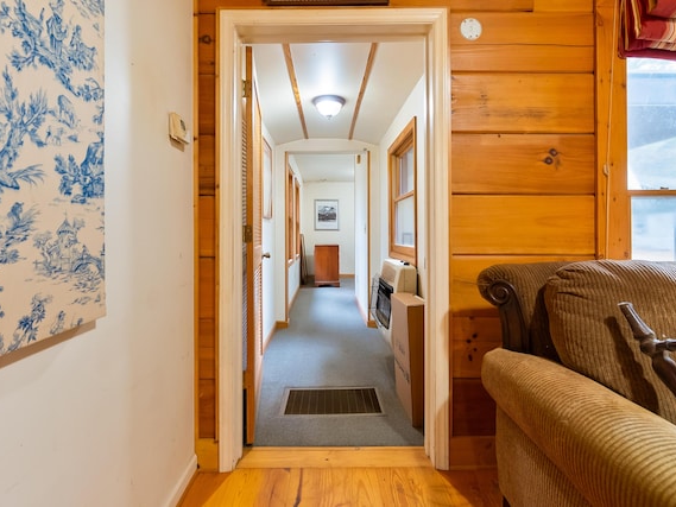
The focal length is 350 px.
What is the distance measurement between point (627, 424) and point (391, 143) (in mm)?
2958

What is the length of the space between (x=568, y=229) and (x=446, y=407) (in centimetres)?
91

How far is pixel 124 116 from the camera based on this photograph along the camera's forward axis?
949 millimetres

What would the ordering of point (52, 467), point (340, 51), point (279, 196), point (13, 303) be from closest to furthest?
point (13, 303) → point (52, 467) → point (340, 51) → point (279, 196)

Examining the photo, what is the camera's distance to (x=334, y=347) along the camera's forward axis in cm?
309

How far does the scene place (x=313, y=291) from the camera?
6040 millimetres

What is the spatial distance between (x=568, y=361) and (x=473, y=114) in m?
1.02

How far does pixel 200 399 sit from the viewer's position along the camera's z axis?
145 centimetres

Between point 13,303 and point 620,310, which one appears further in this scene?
point 620,310

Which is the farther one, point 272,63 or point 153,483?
point 272,63

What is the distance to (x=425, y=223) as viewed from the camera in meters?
1.56

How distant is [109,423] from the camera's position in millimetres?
876

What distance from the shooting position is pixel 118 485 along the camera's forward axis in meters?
0.90

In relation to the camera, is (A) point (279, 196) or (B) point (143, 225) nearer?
(B) point (143, 225)

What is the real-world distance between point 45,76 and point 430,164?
1265 millimetres

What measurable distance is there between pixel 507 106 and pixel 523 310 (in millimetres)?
890

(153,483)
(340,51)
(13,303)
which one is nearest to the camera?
(13,303)

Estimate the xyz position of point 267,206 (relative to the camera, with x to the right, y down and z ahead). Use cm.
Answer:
(-67, -45, 329)

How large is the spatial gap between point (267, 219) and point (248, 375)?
6.39 feet

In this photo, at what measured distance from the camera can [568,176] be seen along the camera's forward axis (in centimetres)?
151

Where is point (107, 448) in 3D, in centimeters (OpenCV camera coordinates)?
(-58, 49, 87)

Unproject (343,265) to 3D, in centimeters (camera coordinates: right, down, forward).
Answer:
(13, 27, 797)

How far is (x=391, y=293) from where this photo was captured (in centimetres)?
254
